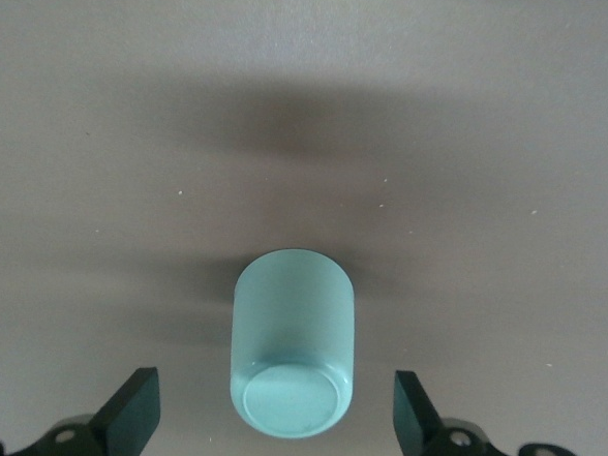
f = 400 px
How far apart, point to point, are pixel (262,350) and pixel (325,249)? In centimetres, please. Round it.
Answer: about 8 centimetres
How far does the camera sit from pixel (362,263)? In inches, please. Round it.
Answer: about 10 inches
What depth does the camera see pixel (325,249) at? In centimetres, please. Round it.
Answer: about 24 centimetres
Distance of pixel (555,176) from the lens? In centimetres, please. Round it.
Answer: about 22 centimetres
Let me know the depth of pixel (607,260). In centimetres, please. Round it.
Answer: about 24 centimetres
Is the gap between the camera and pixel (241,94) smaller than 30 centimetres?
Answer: yes
